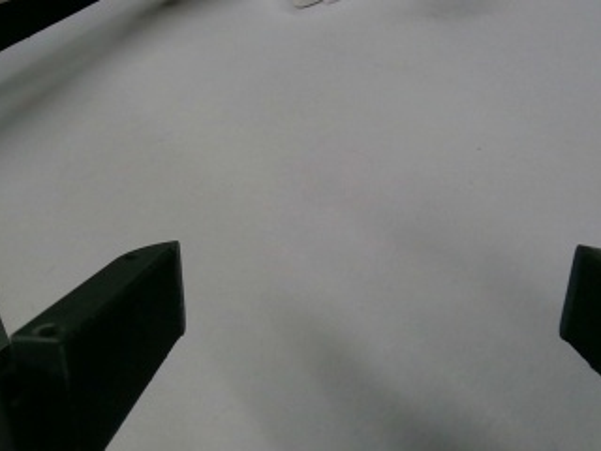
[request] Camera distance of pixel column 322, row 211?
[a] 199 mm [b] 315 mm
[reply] [a]
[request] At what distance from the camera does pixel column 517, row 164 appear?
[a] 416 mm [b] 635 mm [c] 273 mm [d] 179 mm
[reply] [d]
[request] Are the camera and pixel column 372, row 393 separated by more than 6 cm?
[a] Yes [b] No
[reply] [a]
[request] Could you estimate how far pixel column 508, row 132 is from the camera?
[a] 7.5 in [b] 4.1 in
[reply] [a]
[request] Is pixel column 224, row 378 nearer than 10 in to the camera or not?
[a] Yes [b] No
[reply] [a]
